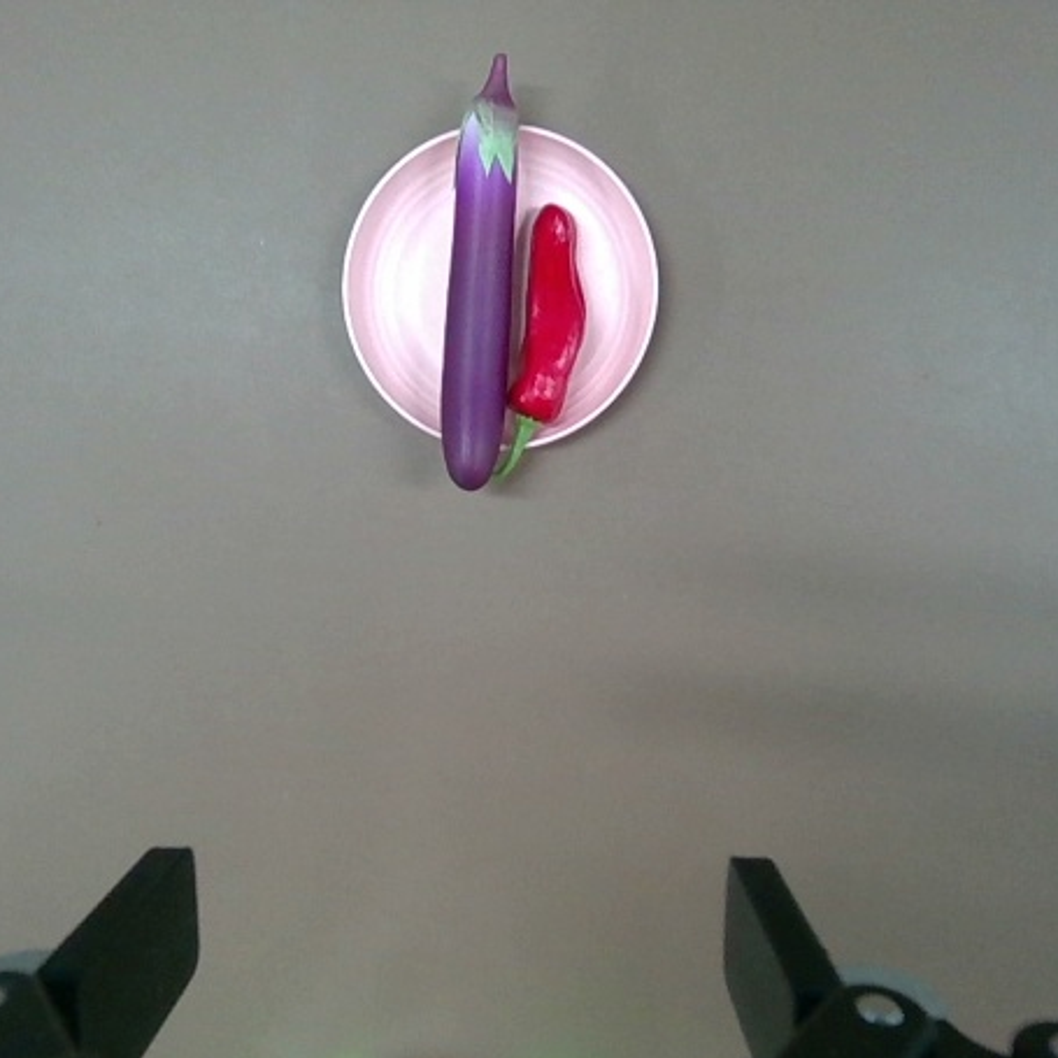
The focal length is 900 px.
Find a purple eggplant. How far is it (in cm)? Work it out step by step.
Position in the image: (477, 308)
Endpoints: (467, 489), (496, 57)
Apparent size = sqrt((496 - 467)^2 + (489 - 57)^2) = 433 px
True size ≈ 25.2 cm
Distance from the camera = focal length * true size / apparent size = 900 * 25.2 / 433 = 52.4 cm
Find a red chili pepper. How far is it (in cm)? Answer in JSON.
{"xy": [554, 296], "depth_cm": 55.0}
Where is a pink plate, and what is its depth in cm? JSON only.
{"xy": [396, 277], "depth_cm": 58.1}
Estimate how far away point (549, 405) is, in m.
0.556
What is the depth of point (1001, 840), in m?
0.637
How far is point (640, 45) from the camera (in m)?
0.559
